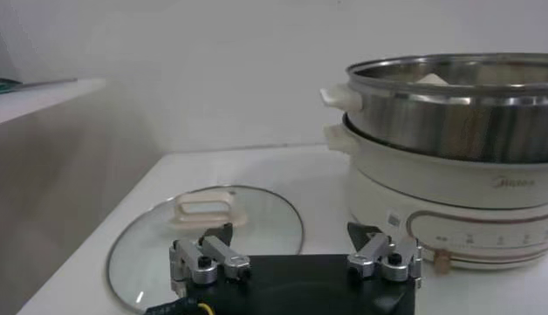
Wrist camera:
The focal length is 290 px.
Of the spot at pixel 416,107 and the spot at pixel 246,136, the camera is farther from the spot at pixel 246,136.
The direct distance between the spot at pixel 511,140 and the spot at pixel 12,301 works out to 54.8 inches.
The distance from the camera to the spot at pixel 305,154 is 27.0 inches.
